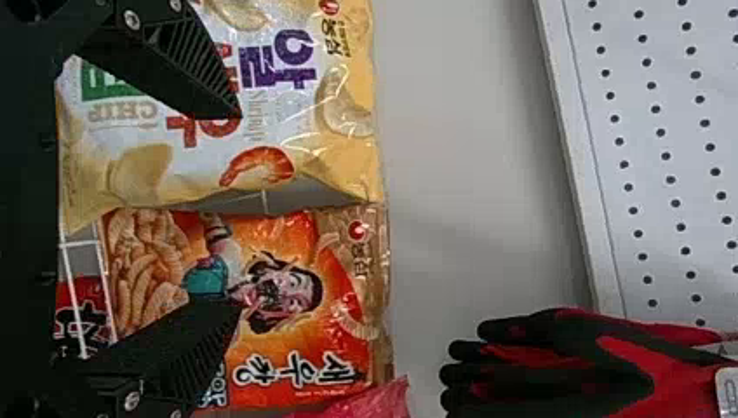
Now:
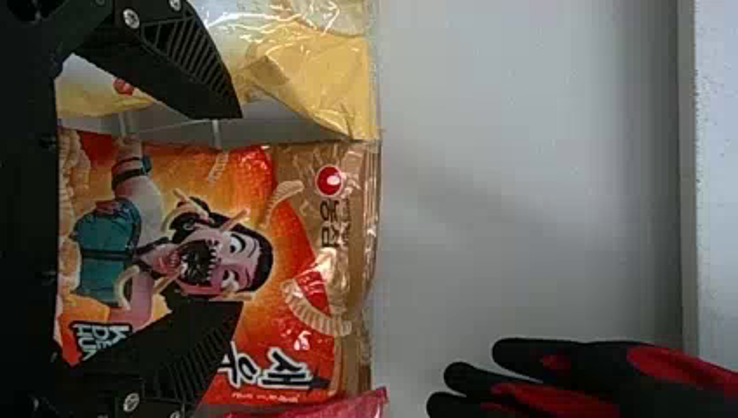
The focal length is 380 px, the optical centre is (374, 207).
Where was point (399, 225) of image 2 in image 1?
[403, 257]
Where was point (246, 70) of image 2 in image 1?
[303, 167]
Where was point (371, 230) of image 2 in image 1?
[386, 262]
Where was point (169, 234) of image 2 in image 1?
[248, 277]
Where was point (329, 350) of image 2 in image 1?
[365, 351]
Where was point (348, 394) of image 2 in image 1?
[379, 384]
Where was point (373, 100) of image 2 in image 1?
[380, 175]
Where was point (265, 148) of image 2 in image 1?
[307, 212]
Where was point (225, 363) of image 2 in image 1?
[290, 369]
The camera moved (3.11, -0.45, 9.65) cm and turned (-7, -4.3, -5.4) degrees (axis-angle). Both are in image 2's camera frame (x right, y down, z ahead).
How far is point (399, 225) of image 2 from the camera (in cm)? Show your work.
Match in image 1: (403, 257)
Lens distortion: small
With the camera's turn undone = (403, 257) rotated by (7, 4.3, 5.4) degrees = (429, 214)
Disparity in x = 429 - 399 = 30 px
Pixels from centre = 429 - 374 = 55 px
Depth = (focal length * move right - pixels from centre * move ahead) / disparity = (380 * 3.11 - 55 * 9.65) / 30 = (1181.8 - 530.75) / 30 = 651.05 / 30 = 21.7 cm
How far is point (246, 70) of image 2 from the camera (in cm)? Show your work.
Match in image 1: (303, 167)
Lens distortion: small
With the camera's turn undone = (303, 167) rotated by (7, 4.3, 5.4) degrees = (337, 115)
Disparity in x = 337 - 246 = 91 px
Pixels from centre = 337 - 374 = -37 px
Depth = (focal length * move right - pixels from centre * move ahead) / disparity = (380 * 3.11 - (-37) * 9.65) / 91 = (1181.8 - (-357.05)) / 91 = 1538.85 / 91 = 16.9 cm
